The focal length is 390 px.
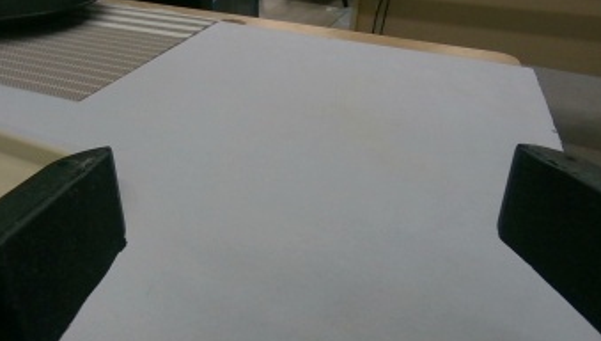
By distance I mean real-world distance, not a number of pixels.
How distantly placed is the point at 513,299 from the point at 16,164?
0.26 meters

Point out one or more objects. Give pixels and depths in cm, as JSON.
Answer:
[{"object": "counter", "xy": [307, 174], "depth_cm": 21.9}]

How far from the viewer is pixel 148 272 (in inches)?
6.34

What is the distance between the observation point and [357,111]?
28.1 centimetres

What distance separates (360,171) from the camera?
224mm

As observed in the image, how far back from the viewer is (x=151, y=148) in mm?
233

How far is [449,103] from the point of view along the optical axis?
0.965ft

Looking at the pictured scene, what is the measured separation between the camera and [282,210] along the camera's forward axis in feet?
0.64

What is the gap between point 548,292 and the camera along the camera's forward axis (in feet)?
0.53

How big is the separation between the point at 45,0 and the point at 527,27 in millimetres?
1422

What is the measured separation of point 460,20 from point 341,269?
56.94 inches

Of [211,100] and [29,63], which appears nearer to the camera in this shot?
[211,100]

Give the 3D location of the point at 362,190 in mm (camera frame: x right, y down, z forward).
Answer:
(33, 11, 209)

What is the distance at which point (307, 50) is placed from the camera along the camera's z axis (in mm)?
375

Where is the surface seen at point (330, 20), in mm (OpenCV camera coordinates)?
(194, -974, 2501)

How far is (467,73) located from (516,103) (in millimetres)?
60

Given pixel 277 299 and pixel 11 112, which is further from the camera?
pixel 11 112

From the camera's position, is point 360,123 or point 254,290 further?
point 360,123
